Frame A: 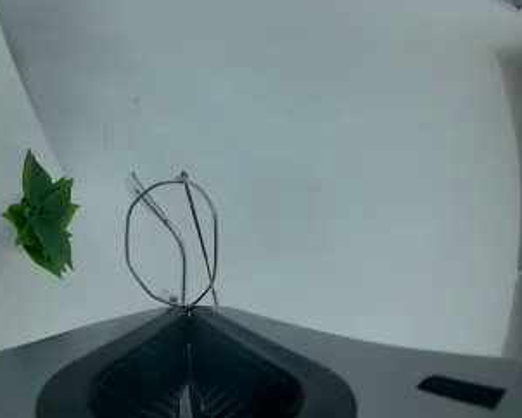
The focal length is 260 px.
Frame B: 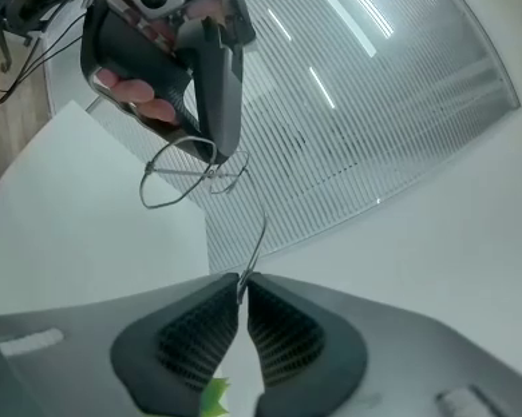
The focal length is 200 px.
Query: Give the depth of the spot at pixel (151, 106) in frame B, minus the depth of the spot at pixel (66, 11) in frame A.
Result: -0.256 metres.
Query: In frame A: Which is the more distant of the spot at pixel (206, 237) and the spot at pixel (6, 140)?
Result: The spot at pixel (206, 237).
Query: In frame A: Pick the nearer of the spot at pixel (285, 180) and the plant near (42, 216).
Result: The plant near (42, 216).
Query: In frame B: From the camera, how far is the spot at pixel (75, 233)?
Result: 0.306 metres.
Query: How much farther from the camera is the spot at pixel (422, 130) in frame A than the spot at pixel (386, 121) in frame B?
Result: 0.111 metres.
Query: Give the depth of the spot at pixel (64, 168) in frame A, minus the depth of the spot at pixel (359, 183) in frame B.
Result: -0.131 metres.
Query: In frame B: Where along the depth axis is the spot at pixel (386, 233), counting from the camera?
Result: 0.631 metres.
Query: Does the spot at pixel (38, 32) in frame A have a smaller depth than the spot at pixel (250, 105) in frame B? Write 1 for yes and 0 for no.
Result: 1
